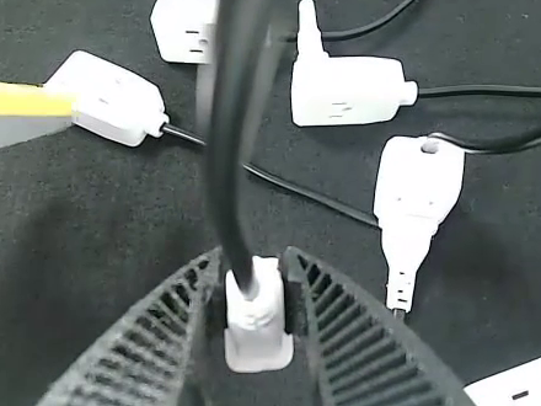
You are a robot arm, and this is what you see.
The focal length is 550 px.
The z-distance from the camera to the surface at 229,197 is 87 millimetres.
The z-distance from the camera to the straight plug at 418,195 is 203 millimetres.
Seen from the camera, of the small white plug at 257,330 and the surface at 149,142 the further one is the surface at 149,142.
